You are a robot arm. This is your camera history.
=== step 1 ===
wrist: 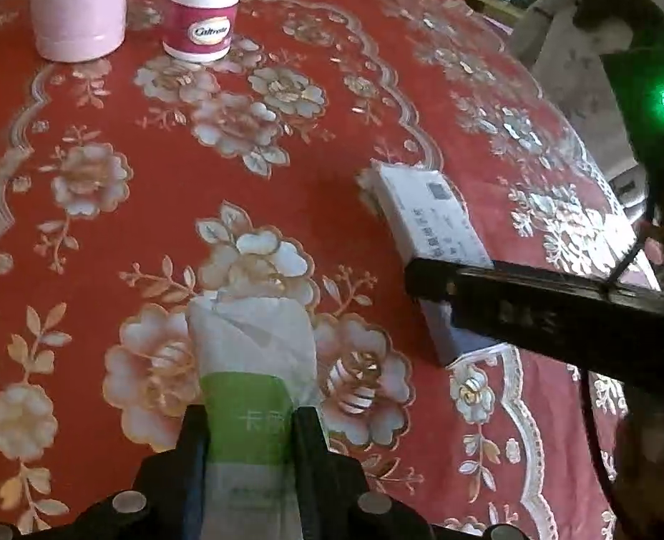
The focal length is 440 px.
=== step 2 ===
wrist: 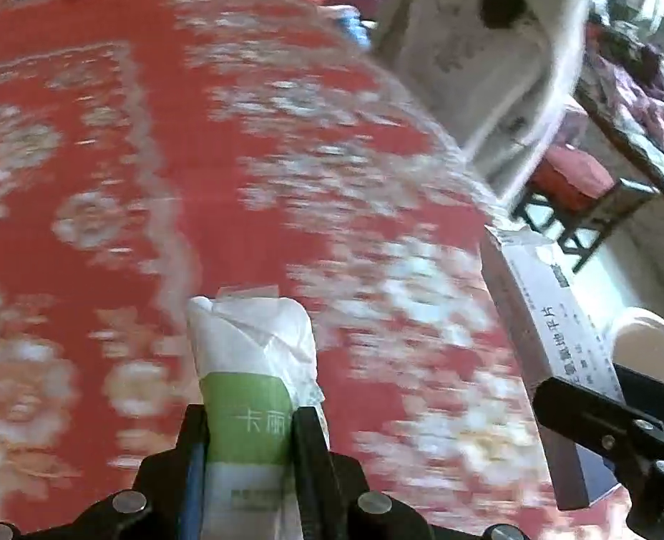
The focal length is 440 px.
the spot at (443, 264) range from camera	293 millimetres.
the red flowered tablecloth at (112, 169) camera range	272 millimetres.
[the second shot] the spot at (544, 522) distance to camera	200 millimetres.
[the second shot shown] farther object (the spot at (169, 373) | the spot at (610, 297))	The spot at (610, 297).
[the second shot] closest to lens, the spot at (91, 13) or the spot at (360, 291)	The spot at (360, 291).
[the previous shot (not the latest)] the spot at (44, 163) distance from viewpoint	194 millimetres.
